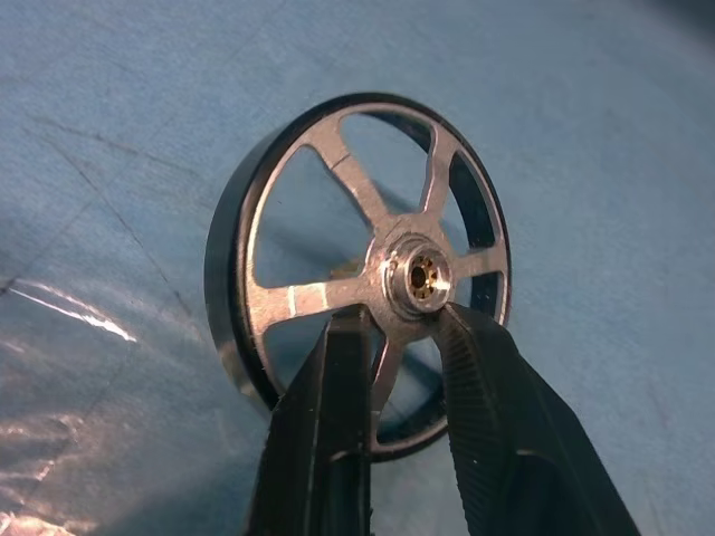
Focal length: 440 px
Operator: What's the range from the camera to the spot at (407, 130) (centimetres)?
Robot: 11.3 cm.
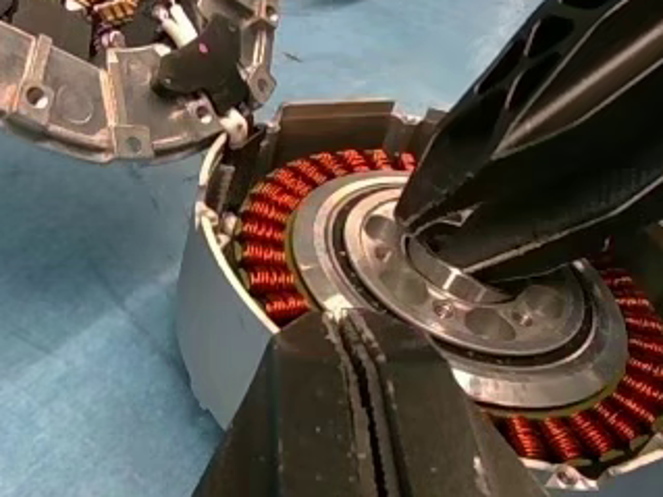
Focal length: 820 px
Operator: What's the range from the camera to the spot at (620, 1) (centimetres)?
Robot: 11.7 cm.
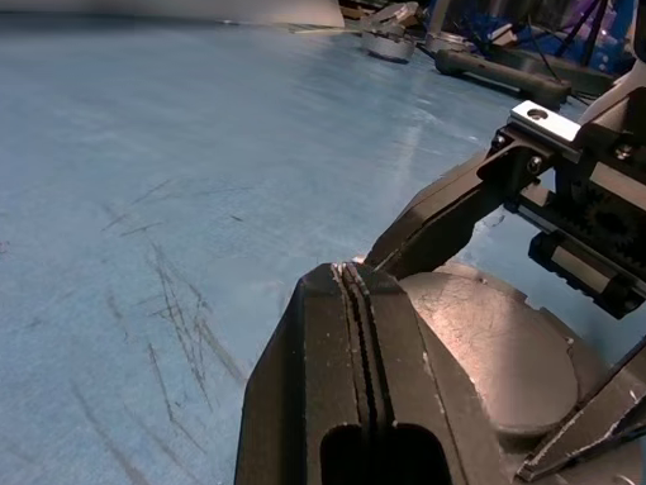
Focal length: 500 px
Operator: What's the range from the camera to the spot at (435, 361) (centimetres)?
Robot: 7.1 cm.
